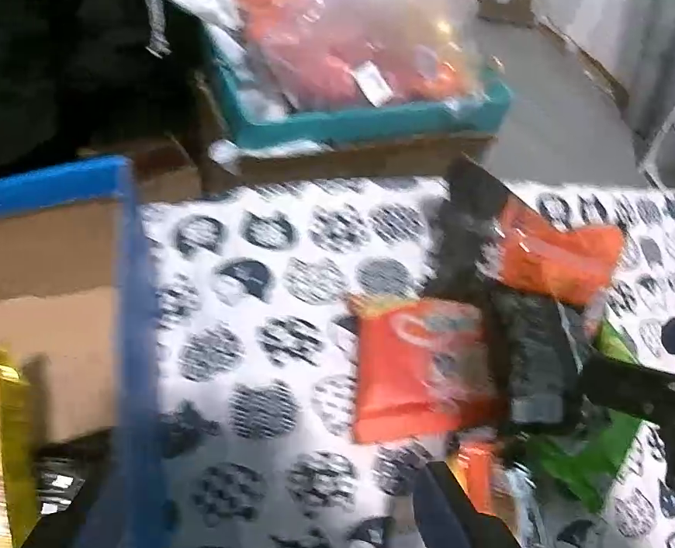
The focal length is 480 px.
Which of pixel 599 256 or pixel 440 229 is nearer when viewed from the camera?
pixel 599 256

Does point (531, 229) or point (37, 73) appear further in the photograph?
point (37, 73)

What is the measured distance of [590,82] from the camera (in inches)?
57.88

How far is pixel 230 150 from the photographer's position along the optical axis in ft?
1.566

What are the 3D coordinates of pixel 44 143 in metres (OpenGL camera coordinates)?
(-0.330, 0.165, -0.463)

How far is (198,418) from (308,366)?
7.3 centimetres

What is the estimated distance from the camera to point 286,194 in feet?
1.157

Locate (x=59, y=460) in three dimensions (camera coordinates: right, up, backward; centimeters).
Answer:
(-13.5, -8.9, -19.0)

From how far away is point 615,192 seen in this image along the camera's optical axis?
1.411ft

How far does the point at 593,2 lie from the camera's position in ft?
4.488

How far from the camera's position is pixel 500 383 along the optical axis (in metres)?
0.260

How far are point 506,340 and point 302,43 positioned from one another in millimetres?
305

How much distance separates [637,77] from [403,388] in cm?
154.0

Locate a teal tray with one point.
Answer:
[351, 121]

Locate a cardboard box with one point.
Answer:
[133,362]

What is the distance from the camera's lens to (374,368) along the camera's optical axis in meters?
0.273

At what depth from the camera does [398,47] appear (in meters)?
0.475

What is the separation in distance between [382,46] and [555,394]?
1.267 feet

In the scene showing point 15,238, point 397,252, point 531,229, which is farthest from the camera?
point 397,252
